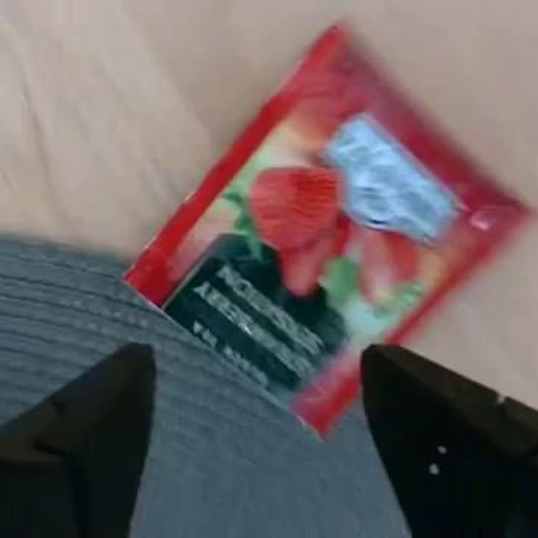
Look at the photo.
**What lateral offset separates the red strawberry sachet from the gripper's fingertips? [inches]**
right 0.8 inches

**how far ahead along the gripper direction is the red strawberry sachet
[inches]**
0.4 inches

